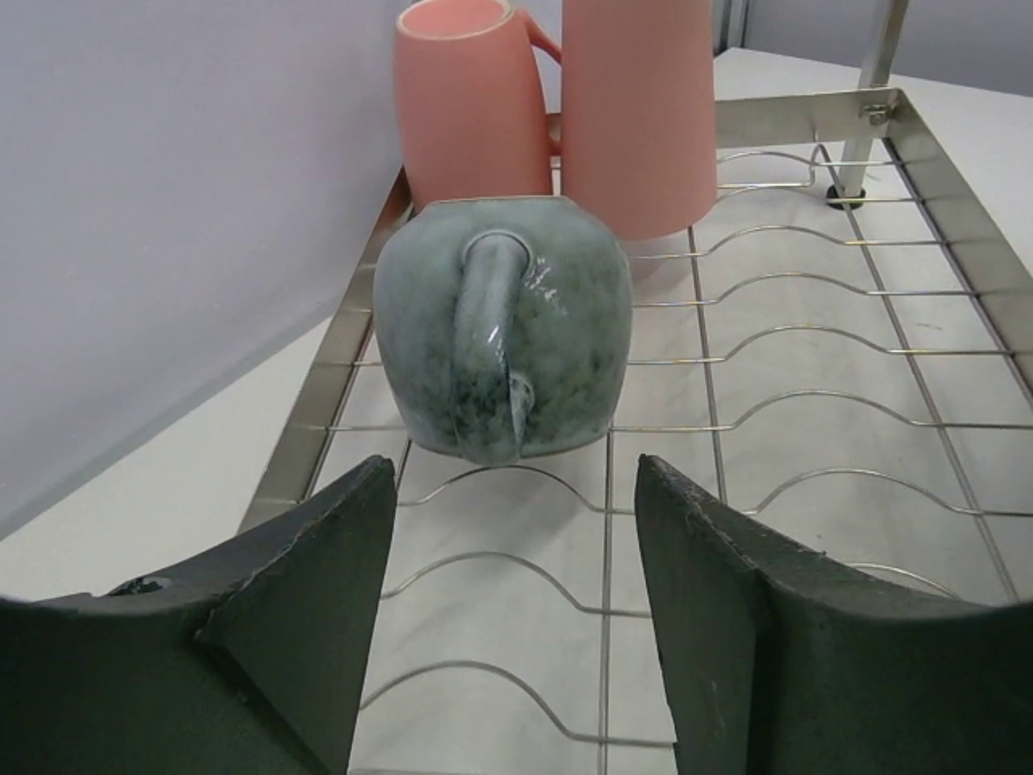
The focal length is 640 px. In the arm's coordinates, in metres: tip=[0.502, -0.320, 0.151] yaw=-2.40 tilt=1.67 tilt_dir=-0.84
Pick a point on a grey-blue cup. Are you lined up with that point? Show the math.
Grey-blue cup: at (504, 294)
Where the gripper would land, going straight down: (560, 676)
Offset right in the image ≈ -0.003 m
Offset up in the image ≈ 0.053 m
Image right, in the arm's axes = (cos(yaw), sin(yaw)) = (cos(-2.40), sin(-2.40)) = (-0.737, -0.675)
Image up, in the arm's axes = (-sin(yaw), cos(yaw)) = (0.675, -0.737)
Move = offset right × image right + offset up × image up = -0.003 × (-0.737, -0.675) + 0.053 × (0.675, -0.737) = (0.038, -0.037) m
New position = tip + move = (0.502, -0.320) + (0.038, -0.037) = (0.540, -0.357) m
Length of the move = √(0.038² + (-0.037)²) = 0.053 m
Lined up (within 0.02 m)? 0.053 ≥ 0.02, so no
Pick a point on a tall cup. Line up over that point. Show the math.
Tall cup: at (468, 84)
Where the gripper would land, going straight down: (560, 676)
Offset right in the image ≈ -0.025 m
Offset up in the image ≈ 0.225 m
Image right, in the arm's axes = (cos(yaw), sin(yaw)) = (cos(-2.40), sin(-2.40)) = (-0.737, -0.675)
Image up, in the arm's axes = (-sin(yaw), cos(yaw)) = (0.675, -0.737)
Move = offset right × image right + offset up × image up = -0.025 × (-0.737, -0.675) + 0.225 × (0.675, -0.737) = (0.170, -0.149) m
New position = tip + move = (0.502, -0.320) + (0.170, -0.149) = (0.672, -0.469) m
Length of the move = √(0.170² + (-0.149)²) = 0.226 m
Lined up before moving (within 0.02 m)? 0.226 ≥ 0.02, so no
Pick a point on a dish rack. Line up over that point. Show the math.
Dish rack: at (830, 367)
Where the gripper would land, going straight down: (560, 676)
Offset right in the image ≈ 0.142 m
Offset up in the image ≈ 0.146 m
Image right, in the arm's axes = (cos(yaw), sin(yaw)) = (cos(-2.40), sin(-2.40)) = (-0.737, -0.675)
Image up, in the arm's axes = (-sin(yaw), cos(yaw)) = (0.675, -0.737)
Move = offset right × image right + offset up × image up = 0.142 × (-0.737, -0.675) + 0.146 × (0.675, -0.737) = (-0.006, -0.203) m
New position = tip + move = (0.502, -0.320) + (-0.006, -0.203) = (0.496, -0.523) m
Length of the move = √((-0.006)² + (-0.203)²) = 0.203 m
Lined up before moving (within 0.02 m)? 0.203 ≥ 0.02, so no
